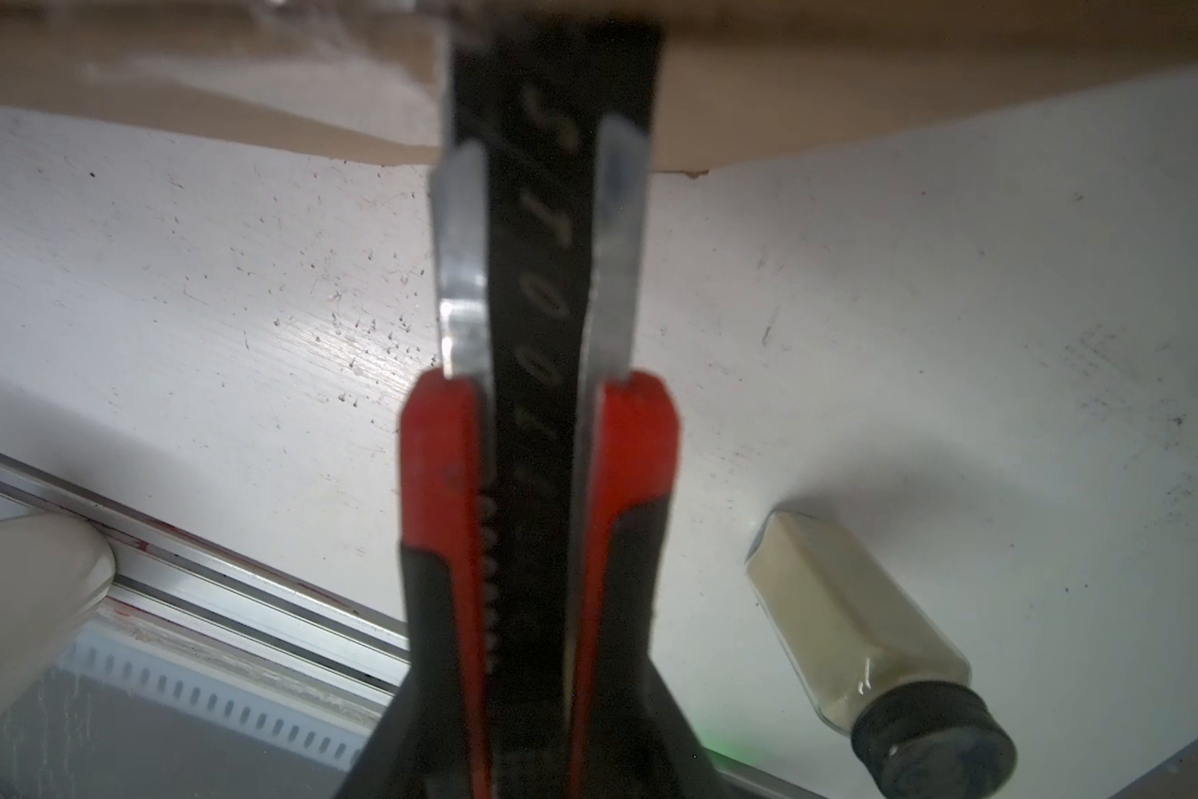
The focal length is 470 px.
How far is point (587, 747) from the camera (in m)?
0.062
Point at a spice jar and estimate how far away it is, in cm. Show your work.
Pixel: (877, 660)
Edge pixels: (814, 709), (926, 617)
Size in the image = √((926 - 814)² + (709 - 617)²) = 145 px
Actual size ≈ 5.4 cm
Depth = focal length × actual size / size in the image = 470 × 5.4 / 145 = 17.5 cm
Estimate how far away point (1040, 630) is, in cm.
26.1
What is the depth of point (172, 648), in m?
0.288
